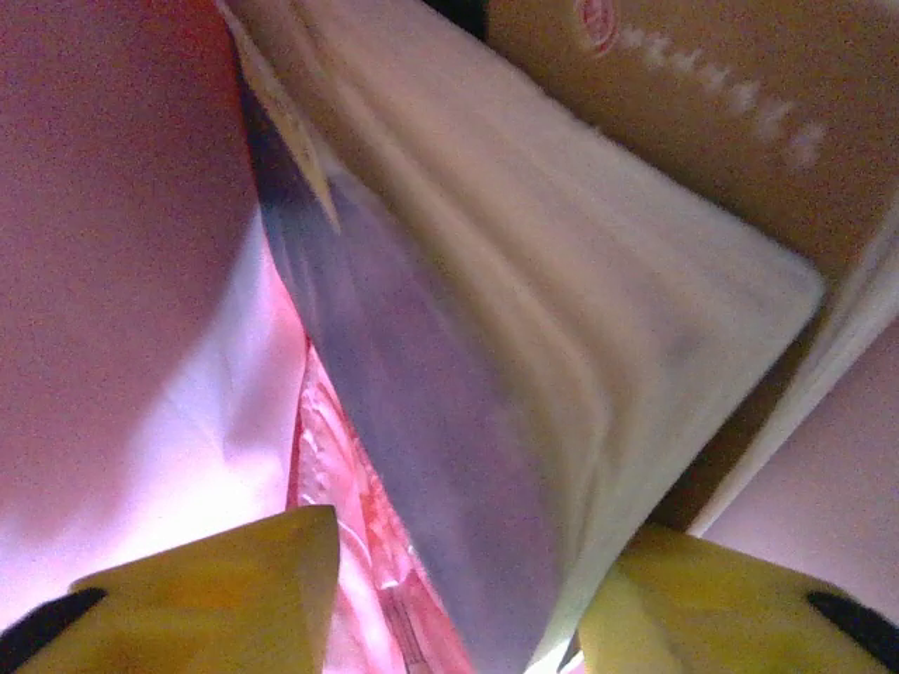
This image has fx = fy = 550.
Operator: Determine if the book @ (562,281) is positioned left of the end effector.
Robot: No
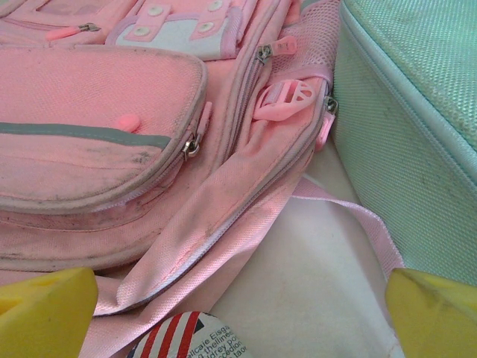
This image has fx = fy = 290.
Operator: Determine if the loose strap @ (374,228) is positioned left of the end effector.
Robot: No
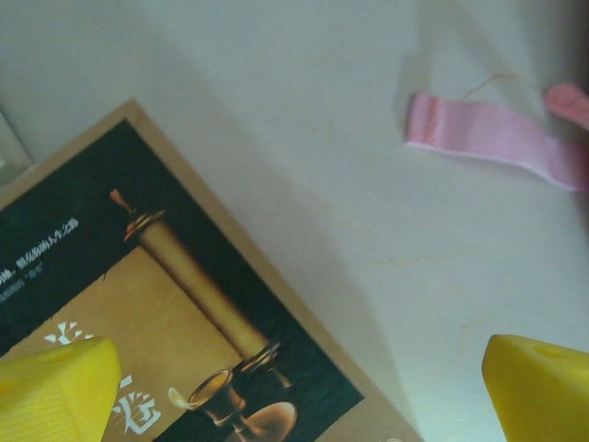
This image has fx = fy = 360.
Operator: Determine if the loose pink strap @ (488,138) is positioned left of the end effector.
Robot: No
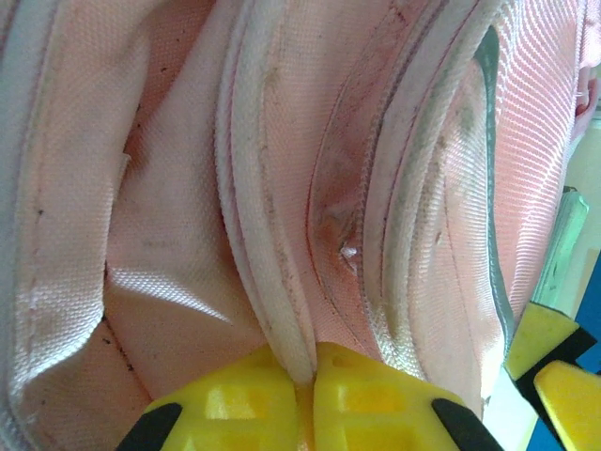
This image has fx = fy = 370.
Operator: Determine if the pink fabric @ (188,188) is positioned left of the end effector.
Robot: Yes
